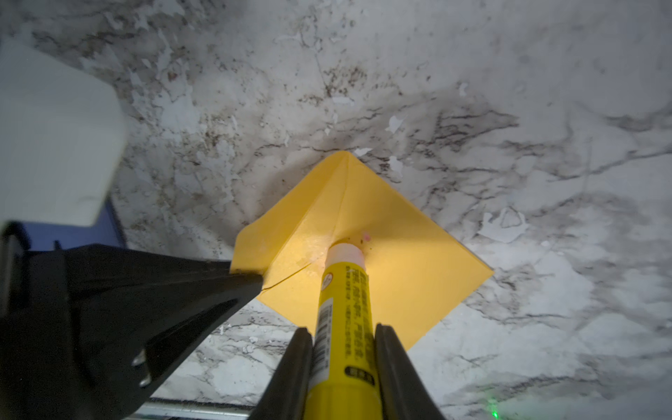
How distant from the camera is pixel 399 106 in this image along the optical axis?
0.118m

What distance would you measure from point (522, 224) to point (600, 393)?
0.142 m

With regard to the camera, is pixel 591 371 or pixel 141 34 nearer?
pixel 141 34

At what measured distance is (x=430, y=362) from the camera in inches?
6.56

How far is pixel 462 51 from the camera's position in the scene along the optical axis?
0.109 meters

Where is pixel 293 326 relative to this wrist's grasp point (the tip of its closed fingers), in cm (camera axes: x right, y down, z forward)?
(-3.2, 2.7, 7.1)

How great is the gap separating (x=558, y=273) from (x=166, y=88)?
9.48 inches

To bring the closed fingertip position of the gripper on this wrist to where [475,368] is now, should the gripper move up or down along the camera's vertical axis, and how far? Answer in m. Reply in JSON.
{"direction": "down", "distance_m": 0.054}

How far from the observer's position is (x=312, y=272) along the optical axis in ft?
0.454

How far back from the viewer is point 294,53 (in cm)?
11.4

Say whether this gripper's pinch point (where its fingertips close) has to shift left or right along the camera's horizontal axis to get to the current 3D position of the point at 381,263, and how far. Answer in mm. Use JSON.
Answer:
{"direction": "right", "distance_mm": 25}

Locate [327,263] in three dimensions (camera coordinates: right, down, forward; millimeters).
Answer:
(-5, 26, 117)

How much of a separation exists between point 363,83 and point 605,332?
207 millimetres

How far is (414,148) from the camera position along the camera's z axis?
0.123 metres

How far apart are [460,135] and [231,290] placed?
135 mm

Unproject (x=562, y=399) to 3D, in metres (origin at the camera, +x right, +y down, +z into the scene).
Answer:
(0.160, 0.127, 0.167)

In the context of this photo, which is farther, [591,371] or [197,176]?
[591,371]

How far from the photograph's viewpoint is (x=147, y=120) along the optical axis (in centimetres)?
13.0

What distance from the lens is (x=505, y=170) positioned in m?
0.123

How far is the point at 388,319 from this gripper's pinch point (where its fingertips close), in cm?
6.5

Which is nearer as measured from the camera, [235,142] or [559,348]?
[235,142]

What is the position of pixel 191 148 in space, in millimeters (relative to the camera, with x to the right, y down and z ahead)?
(-82, -32, 133)

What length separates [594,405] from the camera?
167 mm

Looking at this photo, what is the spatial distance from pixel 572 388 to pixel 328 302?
0.202 meters

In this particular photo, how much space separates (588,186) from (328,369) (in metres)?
0.154
